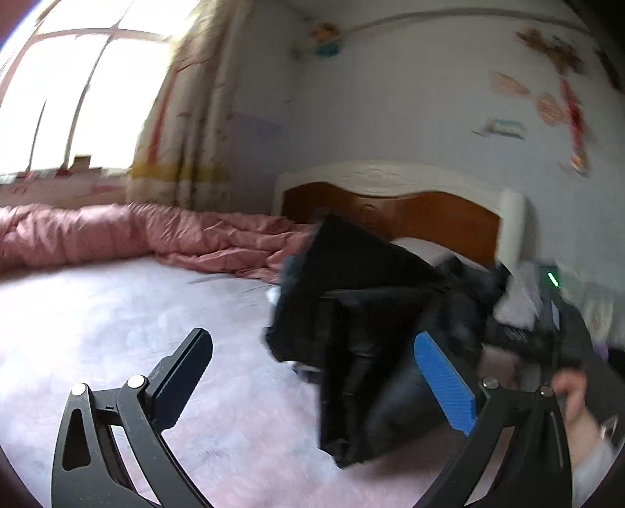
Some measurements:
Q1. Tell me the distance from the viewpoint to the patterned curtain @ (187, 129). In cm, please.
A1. 94 cm.

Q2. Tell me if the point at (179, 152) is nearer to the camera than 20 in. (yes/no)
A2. No.

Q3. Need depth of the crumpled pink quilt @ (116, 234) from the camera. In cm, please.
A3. 71 cm.

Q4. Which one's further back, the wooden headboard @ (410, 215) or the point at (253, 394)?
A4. The wooden headboard @ (410, 215).

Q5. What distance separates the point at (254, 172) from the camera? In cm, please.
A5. 148 cm.

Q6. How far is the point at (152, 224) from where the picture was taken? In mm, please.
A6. 798 mm.

